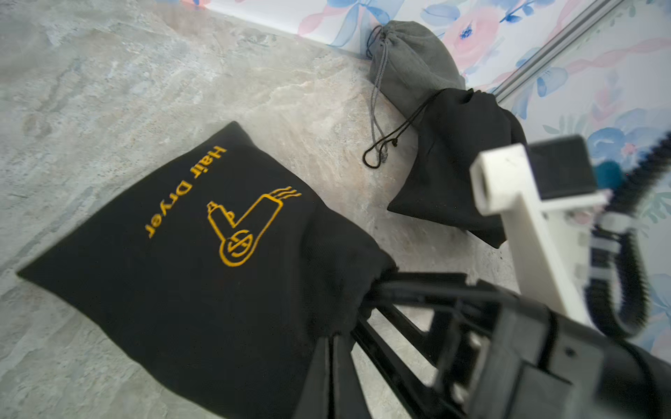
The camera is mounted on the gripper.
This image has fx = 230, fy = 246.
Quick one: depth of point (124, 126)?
It's roughly 0.240 metres from the lens.

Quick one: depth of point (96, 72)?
It's roughly 0.249 metres from the lens.

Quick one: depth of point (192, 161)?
It's roughly 0.219 metres from the lens.

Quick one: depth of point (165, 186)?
It's roughly 0.207 metres from the lens.

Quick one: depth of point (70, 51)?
It's roughly 0.246 metres from the lens.

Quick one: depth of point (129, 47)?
It's roughly 0.274 metres from the lens.

